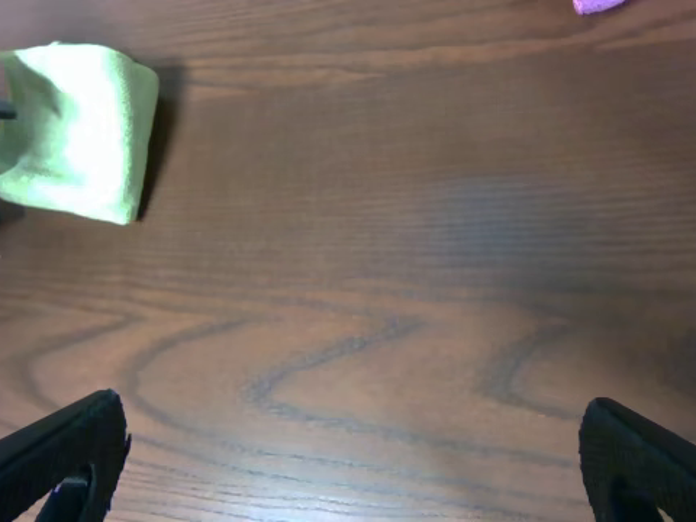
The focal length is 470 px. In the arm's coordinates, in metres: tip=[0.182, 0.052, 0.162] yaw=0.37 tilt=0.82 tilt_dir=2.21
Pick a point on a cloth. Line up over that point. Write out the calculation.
Cloth: at (60, 158)
Going straight down, the gripper lands at: (438, 434)
Offset right in the image ~ -0.272 m
Offset up in the image ~ 0.195 m
Image right, in the arm's axes = (cos(yaw), sin(yaw)) = (cos(0.37), sin(0.37)) = (0.932, 0.362)
Image up, in the arm's axes = (-sin(yaw), cos(yaw)) = (-0.362, 0.932)
Move = offset right * image right + offset up * image up = -0.272 * (0.932, 0.362) + 0.195 * (-0.362, 0.932) = (-0.324, 0.083) m
New position = tip + move = (0.182, 0.052) + (-0.324, 0.083) = (-0.142, 0.135) m
Length of the move = sqrt((-0.324)**2 + 0.083**2) = 0.334 m
Lined up to begin with (within 0.02 m)? 0.334 >= 0.02, so no
